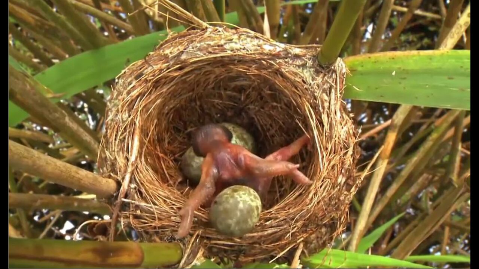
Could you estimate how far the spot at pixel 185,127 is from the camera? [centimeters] 28.8cm.
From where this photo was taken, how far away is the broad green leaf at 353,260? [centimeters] 21.5cm.
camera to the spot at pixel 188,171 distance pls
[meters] 0.270m.
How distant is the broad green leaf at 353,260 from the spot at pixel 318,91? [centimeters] 5.9cm.
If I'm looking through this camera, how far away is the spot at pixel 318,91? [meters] 0.229m.
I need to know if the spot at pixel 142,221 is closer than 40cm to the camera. Yes.
